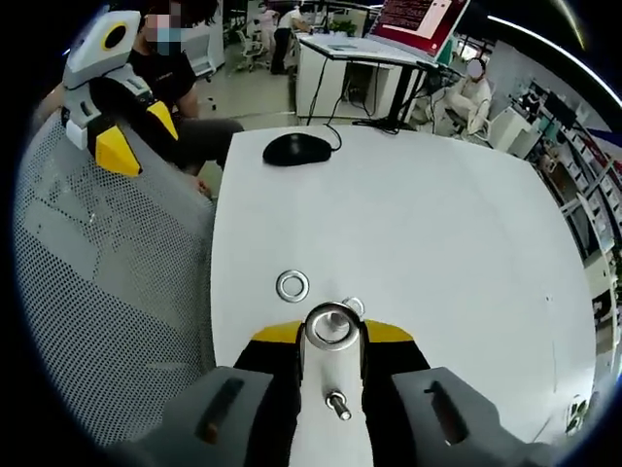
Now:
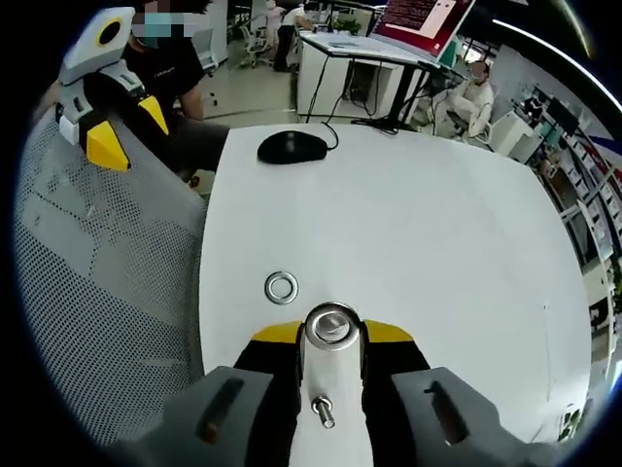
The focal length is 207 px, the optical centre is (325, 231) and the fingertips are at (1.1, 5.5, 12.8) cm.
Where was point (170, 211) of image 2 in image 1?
[178, 215]
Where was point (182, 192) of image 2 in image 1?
[190, 195]
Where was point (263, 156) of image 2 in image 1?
[269, 158]
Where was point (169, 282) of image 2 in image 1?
[178, 286]
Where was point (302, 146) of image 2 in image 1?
[307, 148]
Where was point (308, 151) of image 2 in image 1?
[312, 152]
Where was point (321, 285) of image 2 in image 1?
[330, 283]
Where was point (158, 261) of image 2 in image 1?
[166, 265]
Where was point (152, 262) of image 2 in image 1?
[160, 266]
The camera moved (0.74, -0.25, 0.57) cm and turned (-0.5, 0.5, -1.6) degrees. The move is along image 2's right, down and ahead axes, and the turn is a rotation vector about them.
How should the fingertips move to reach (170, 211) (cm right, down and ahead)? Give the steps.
In image 1: (178, 215)
Lens distortion: too large to triangulate
Depth ~ 20.0 cm
Right of the camera ~ -19.1 cm
Down from the camera ~ -2.4 cm
From the fingertips = (right, down, depth) - fingertips = (-19.1, -2.4, 20.0) - (1.1, 5.5, 12.8) = (-20.2, -7.9, 7.2) cm
Is that point where the fingertips would close? no
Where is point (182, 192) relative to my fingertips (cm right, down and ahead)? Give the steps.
In image 1: (190, 195)
Lens distortion: too large to triangulate
Depth ~ 21.9 cm
Right of the camera ~ -18.8 cm
Down from the camera ~ -5.2 cm
From the fingertips = (right, down, depth) - fingertips = (-18.8, -5.2, 21.9) - (1.1, 5.5, 12.8) = (-19.9, -10.7, 9.1) cm
Is that point where the fingertips would close? no
